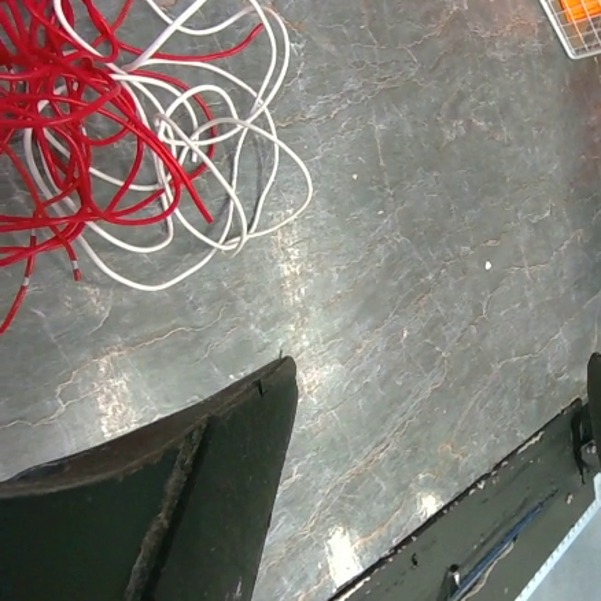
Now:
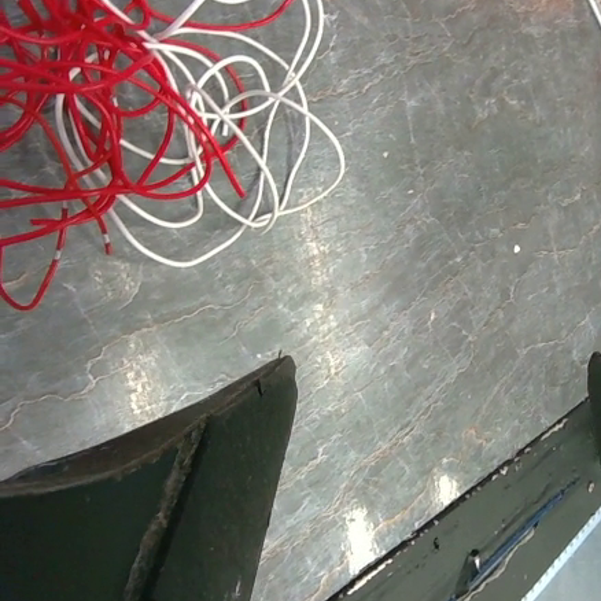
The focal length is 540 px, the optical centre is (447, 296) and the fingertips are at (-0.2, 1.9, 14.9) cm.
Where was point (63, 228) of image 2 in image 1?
[32, 255]
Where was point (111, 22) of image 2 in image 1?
[80, 56]
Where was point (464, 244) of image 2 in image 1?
[435, 262]
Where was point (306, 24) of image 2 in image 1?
[272, 53]
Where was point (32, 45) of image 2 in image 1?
[2, 80]
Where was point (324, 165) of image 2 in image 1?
[294, 188]
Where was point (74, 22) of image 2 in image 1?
[42, 57]
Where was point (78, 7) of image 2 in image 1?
[47, 42]
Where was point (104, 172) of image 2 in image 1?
[73, 199]
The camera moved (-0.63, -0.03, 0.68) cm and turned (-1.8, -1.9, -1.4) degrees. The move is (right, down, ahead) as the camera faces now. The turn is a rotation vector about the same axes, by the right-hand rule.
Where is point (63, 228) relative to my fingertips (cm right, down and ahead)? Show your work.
Same point in image 1: (32, 255)
Lens distortion: small
With the camera's turn undone = (32, 255) rotated by (1.8, 1.9, 1.4) degrees = (60, 229)
Disparity in x = 60 - 63 = -3 px, too small to triangulate
Depth: about 17.5 cm
Right of the camera: about -12.6 cm
Down from the camera: about -2.2 cm
From the fingertips = (right, down, depth) - fingertips = (-12.6, -2.2, 17.5) - (-0.2, 1.9, 14.9) = (-12.4, -4.1, 2.6) cm
Between the fingers? no
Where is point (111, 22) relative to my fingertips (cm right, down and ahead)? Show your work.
Same point in image 1: (80, 56)
Lens distortion: small
With the camera's turn undone = (80, 56) rotated by (1.8, 1.9, 1.4) degrees = (107, 32)
Disparity in y = 32 - 22 = 10 px
Pixels from centre = 32 - 296 = -264 px
Depth = (focal length * move down - pixels from centre * move ahead) / disparity = (540 * (-0.03) - (-264) * 0.68) / 10 = (-16.2 - (-179.52)) / 10 = 163.32 / 10 = 16.3 cm
Right of the camera = (x - centre x) * depth / focal length = (111 - 447) * 16.3 / 540 = -10.1 cm
Down from the camera = (y - centre y) * depth / focal length = (22 - 296) * 16.3 / 540 = -8.3 cm
From the fingertips = (right, down, depth) - fingertips = (-10.1, -8.3, 16.3) - (-0.2, 1.9, 14.9) = (-9.9, -10.2, 1.4) cm
Between the fingers? no
